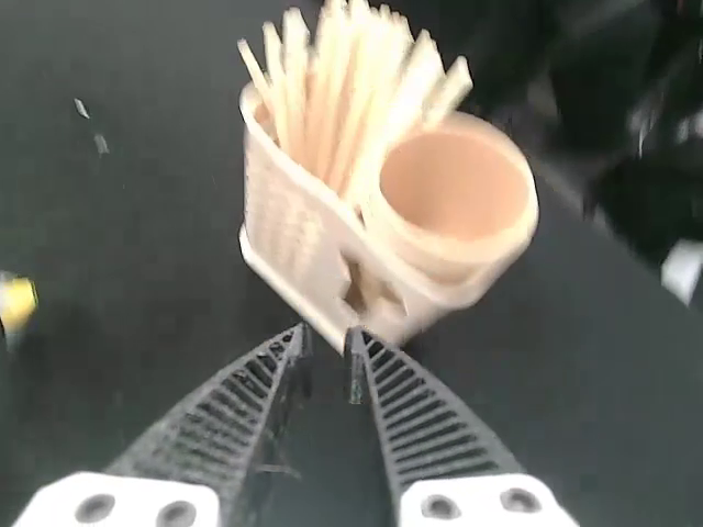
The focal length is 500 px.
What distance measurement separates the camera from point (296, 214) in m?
0.275

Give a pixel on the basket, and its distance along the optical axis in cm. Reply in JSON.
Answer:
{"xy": [308, 275], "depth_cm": 32.4}

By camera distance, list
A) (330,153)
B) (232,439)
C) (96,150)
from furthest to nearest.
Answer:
(96,150)
(330,153)
(232,439)

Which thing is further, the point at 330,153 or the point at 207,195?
the point at 207,195

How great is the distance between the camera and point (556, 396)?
37.1 centimetres

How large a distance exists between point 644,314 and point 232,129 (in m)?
0.366

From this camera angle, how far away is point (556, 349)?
1.260ft

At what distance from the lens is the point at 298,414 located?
336 mm

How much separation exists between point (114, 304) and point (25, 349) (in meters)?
0.058

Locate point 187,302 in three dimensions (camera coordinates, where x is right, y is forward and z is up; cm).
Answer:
(-11.0, 34.7, -3.2)

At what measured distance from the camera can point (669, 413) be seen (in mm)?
382

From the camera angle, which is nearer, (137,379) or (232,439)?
(232,439)

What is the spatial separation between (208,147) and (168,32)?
117mm

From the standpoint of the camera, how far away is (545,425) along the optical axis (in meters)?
0.362

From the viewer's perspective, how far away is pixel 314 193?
0.246 metres

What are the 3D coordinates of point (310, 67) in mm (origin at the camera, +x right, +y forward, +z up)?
(-19, 272, 103)

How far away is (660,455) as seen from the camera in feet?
1.212

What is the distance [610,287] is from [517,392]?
12.5 cm
